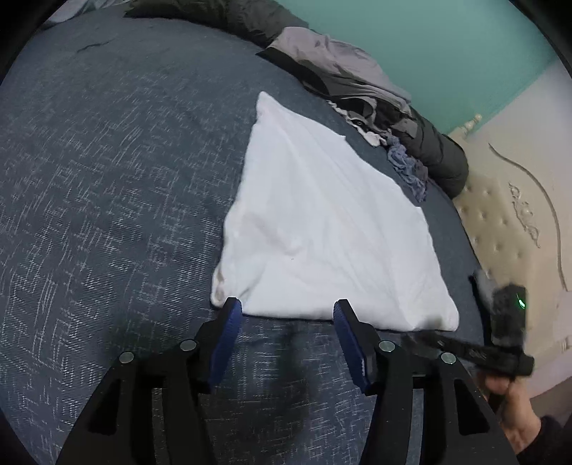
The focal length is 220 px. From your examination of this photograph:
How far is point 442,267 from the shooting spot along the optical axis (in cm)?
46.8

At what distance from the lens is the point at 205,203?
0.531ft

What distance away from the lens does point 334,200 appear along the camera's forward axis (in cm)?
26.1

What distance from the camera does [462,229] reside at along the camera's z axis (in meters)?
0.87

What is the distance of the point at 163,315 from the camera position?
11.3 cm

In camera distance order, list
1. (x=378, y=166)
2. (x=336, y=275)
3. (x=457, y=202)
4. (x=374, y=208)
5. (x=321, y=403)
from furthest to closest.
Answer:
(x=457, y=202), (x=378, y=166), (x=374, y=208), (x=336, y=275), (x=321, y=403)

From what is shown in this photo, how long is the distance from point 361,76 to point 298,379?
0.69 m

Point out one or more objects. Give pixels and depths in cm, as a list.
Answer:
- bed [107,179]: 11.6 cm

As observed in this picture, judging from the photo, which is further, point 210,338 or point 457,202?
point 457,202

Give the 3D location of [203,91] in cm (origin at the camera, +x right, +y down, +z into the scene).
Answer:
(-11.1, -20.3, 22.9)

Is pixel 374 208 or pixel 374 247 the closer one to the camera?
pixel 374 247

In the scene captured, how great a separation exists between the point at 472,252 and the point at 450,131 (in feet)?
2.81

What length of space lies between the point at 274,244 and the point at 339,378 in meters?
0.13

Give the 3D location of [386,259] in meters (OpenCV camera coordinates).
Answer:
(0.139, 0.023, 0.282)

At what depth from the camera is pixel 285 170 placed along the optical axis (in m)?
0.23

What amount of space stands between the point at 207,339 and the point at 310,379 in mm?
113

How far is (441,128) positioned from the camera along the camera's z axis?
102.8cm

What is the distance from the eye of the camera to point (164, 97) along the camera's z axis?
182 mm
